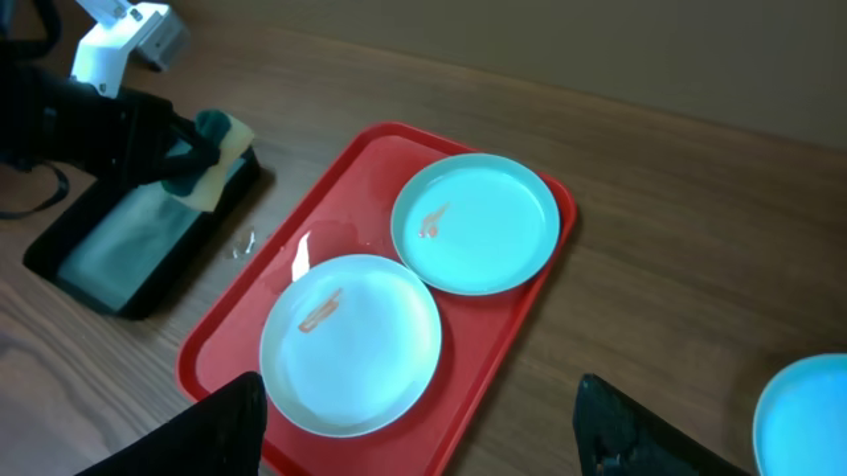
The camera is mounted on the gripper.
Suppose a sheet of paper hides the photo's right half. Would most of the sponge be hidden? -> no
Someone sharing the camera's viewpoint is told to glance toward the sponge. With 12 o'clock straight ahead, should they glance nearer 9 o'clock or 3 o'clock? -> 9 o'clock
